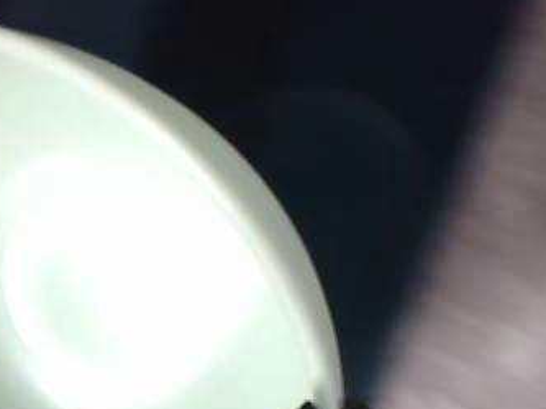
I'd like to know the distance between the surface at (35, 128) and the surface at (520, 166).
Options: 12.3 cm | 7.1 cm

12.3 cm

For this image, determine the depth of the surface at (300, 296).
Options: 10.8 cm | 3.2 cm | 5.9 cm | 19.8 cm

10.8 cm

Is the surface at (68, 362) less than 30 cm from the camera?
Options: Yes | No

Yes

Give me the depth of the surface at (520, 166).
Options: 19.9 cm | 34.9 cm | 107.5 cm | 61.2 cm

19.9 cm

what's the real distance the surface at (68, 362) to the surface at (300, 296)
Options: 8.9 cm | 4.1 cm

8.9 cm

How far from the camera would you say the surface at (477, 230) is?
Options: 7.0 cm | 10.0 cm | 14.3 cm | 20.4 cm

20.4 cm

